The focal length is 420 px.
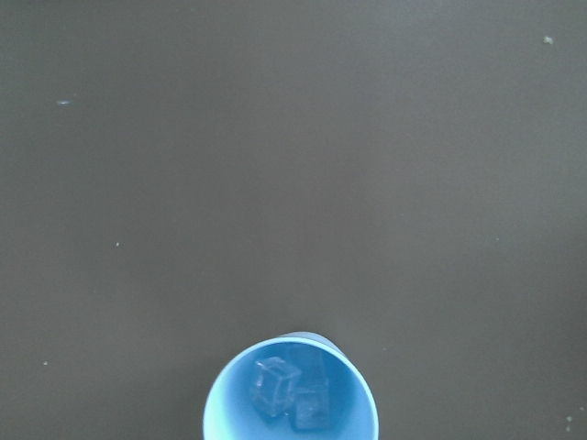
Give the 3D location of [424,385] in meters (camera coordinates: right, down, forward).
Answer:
(0.080, 0.103, 0.260)

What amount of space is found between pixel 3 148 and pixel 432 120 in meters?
0.30

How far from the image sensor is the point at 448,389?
0.26 meters

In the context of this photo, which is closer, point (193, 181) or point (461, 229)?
point (461, 229)

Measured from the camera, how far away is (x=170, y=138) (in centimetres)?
29.5

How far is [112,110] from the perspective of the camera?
302mm

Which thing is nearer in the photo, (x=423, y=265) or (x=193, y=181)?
(x=423, y=265)

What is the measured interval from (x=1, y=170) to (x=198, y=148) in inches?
5.78

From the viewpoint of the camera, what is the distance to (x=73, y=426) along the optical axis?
0.917 ft

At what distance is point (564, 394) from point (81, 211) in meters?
0.33

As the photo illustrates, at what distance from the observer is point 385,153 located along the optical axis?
27.9cm

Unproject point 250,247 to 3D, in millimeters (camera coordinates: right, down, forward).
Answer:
(-29, 19, 281)

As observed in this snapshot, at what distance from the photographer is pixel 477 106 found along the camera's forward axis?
276 millimetres

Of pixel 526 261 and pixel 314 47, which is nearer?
pixel 526 261

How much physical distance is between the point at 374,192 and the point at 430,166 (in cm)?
4.0

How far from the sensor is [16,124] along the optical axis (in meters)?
0.31

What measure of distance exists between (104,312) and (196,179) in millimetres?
109

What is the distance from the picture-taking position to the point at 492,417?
10.02 inches

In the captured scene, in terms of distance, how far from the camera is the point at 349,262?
27.3 cm

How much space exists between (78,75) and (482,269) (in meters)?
0.31

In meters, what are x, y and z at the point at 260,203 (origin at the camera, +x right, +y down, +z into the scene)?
(-0.023, -0.010, 0.283)
